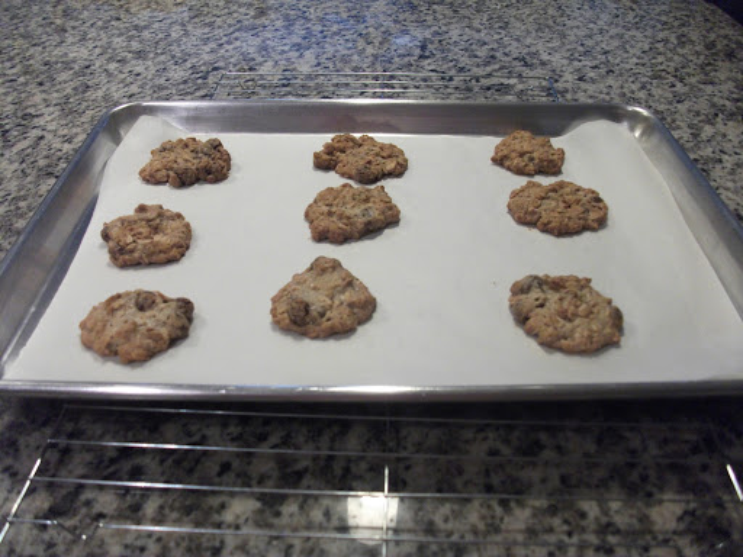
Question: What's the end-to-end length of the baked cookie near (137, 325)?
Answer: 73 millimeters

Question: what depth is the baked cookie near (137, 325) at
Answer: 480 millimeters

